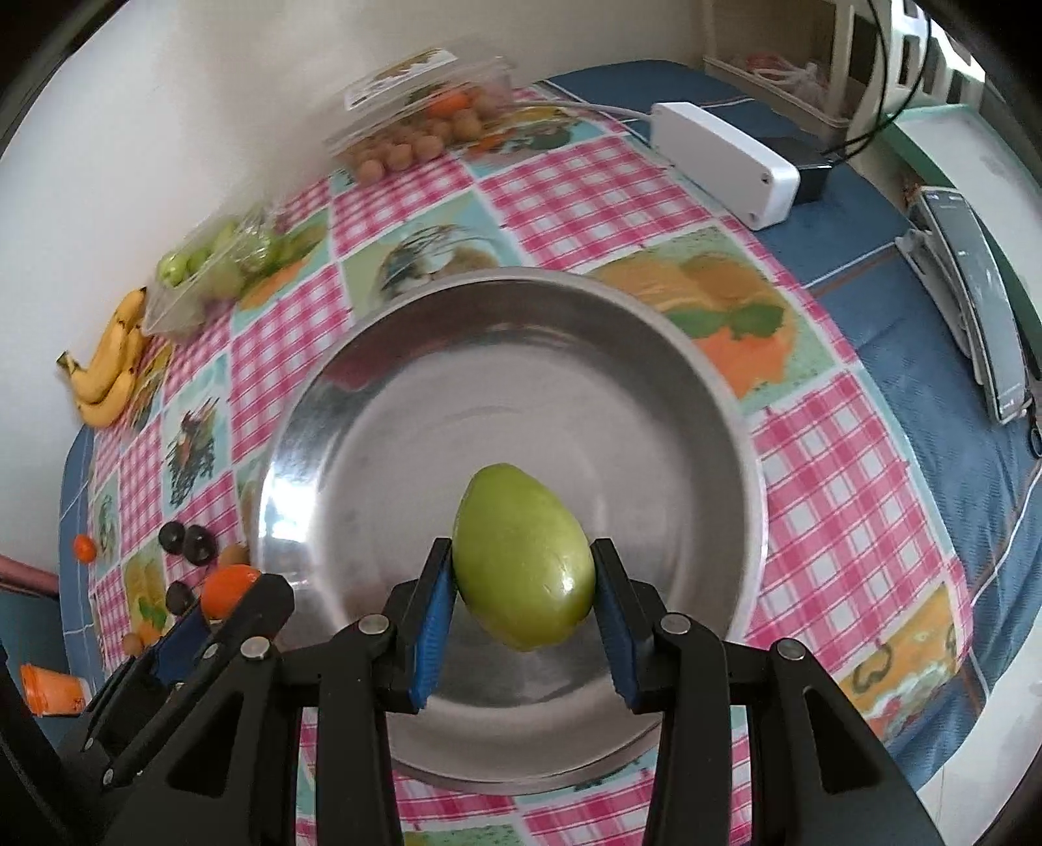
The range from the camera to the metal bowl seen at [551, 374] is 18.9 cm.
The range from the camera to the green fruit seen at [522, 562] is 9.7 cm.
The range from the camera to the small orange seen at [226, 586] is 11.5 cm.
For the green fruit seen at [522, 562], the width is 3.7 cm.
